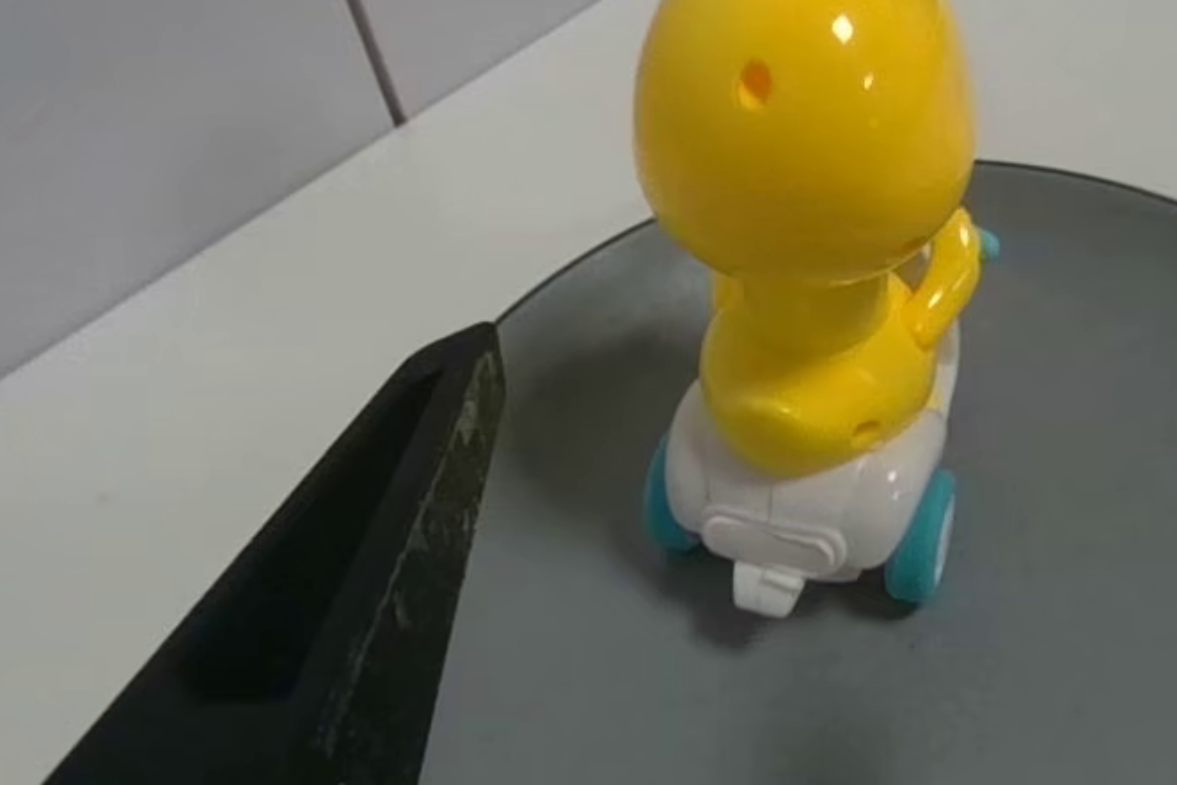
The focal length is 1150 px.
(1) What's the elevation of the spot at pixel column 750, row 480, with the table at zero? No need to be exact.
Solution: 4 centimetres
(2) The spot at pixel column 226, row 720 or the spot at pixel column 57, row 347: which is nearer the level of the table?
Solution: the spot at pixel column 57, row 347
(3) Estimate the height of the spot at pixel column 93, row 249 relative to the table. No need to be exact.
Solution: 2 centimetres
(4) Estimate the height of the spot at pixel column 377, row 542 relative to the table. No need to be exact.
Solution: 14 centimetres
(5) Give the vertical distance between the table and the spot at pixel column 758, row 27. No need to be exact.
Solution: 12 centimetres
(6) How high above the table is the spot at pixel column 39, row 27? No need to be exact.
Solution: 8 centimetres
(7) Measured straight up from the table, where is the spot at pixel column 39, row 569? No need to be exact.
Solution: 0 centimetres
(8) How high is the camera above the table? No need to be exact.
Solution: 22 centimetres
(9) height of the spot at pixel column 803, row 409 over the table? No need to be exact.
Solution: 6 centimetres
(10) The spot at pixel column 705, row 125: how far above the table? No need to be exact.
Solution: 11 centimetres
